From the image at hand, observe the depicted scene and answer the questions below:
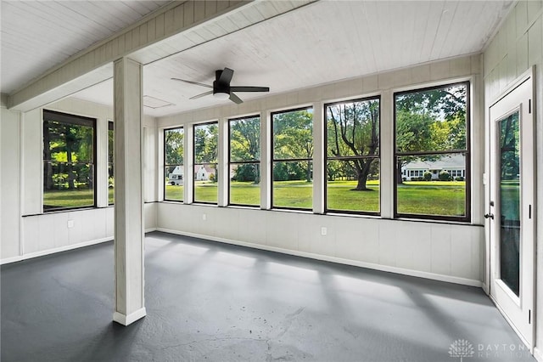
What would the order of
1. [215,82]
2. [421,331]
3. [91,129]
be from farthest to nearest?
[91,129]
[215,82]
[421,331]

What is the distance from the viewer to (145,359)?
1.98m

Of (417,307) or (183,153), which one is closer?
(417,307)

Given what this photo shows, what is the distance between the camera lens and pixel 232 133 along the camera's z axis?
18.5ft

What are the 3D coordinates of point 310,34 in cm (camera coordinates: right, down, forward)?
(43, -160, 279)

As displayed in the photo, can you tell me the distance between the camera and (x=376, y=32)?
2.75m

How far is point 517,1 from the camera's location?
2.24m

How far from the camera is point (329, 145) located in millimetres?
4465

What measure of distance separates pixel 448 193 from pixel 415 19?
2308 millimetres

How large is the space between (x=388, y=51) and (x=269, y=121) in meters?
2.42

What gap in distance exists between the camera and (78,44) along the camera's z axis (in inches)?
110

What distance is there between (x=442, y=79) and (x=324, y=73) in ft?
5.19

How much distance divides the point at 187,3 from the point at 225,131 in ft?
11.6

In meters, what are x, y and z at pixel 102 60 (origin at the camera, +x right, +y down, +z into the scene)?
(-1.81, -1.28, 2.73)

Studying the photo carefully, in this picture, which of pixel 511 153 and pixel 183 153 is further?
pixel 183 153

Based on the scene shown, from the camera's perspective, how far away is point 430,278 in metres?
3.48

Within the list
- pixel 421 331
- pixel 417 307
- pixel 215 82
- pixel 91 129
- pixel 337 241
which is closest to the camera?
pixel 421 331

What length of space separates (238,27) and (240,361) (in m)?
2.65

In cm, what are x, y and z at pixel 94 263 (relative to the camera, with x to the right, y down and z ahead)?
(-290, 135, 418)

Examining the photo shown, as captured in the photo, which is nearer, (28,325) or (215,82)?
(28,325)

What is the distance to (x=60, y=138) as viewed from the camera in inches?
196

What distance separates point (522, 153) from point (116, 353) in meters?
3.79

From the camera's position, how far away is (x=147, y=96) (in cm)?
493
